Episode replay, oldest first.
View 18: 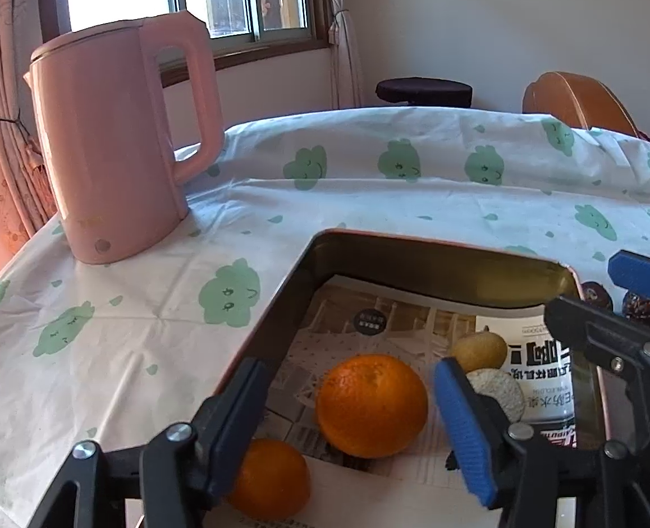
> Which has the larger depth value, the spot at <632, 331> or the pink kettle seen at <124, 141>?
The pink kettle seen at <124, 141>
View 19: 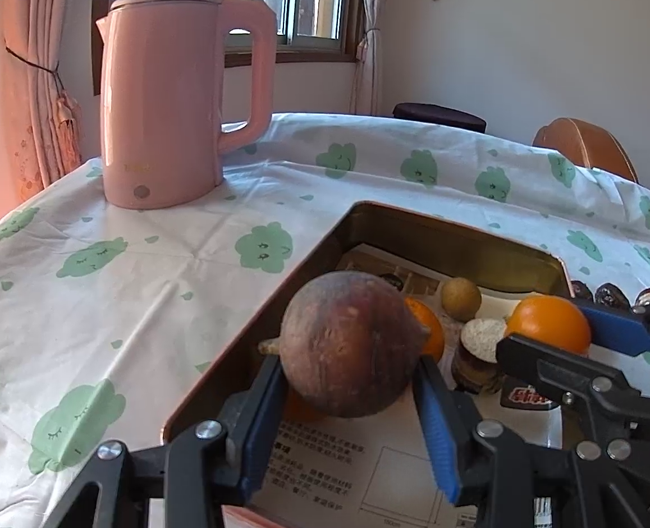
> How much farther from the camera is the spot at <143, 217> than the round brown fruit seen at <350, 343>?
202mm
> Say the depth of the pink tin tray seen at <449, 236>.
220mm
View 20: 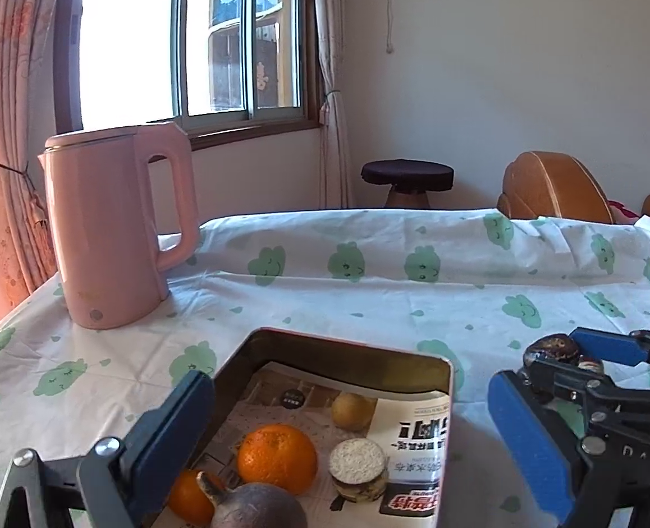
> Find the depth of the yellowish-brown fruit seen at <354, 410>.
208mm
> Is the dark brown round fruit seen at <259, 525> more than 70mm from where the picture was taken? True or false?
True
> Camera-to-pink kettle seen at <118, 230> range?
319mm
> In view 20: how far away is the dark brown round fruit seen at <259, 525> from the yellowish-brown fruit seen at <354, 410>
106mm
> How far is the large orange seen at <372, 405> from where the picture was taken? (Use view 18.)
120mm
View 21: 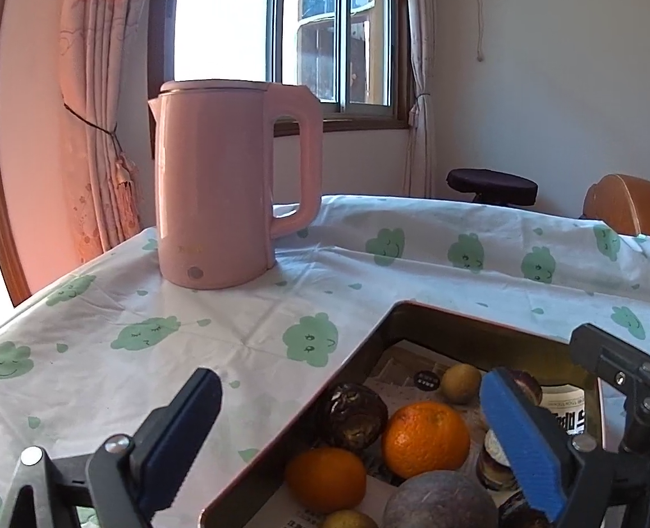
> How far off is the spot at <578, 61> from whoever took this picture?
1564mm
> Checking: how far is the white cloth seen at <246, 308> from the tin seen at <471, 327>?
201mm
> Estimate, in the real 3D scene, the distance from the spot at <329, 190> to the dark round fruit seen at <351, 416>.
1618mm
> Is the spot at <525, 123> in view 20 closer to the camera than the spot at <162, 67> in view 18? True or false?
False
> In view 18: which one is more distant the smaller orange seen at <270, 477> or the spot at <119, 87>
The spot at <119, 87>
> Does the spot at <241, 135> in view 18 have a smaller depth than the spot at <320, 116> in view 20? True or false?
True
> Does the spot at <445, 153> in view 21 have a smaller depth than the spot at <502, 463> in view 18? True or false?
False
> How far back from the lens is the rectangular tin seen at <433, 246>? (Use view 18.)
180mm
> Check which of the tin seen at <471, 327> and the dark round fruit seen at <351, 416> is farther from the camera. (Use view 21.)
The tin
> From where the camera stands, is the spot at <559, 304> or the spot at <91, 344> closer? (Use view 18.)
The spot at <559, 304>
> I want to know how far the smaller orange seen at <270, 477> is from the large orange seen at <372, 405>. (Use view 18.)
47mm
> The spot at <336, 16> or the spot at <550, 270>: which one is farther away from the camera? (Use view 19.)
The spot at <336, 16>
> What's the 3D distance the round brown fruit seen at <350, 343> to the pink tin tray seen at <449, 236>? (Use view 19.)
154mm
